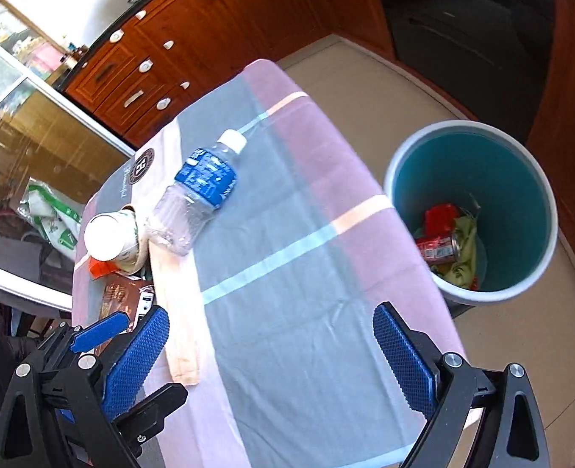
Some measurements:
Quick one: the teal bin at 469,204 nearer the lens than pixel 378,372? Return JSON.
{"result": false}
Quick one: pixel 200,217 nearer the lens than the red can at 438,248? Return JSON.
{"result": true}
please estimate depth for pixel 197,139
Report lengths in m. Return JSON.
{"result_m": 0.389}
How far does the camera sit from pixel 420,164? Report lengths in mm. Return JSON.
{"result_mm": 324}
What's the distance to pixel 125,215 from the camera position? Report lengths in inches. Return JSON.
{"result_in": 10.8}
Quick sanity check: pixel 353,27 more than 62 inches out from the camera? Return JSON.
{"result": false}
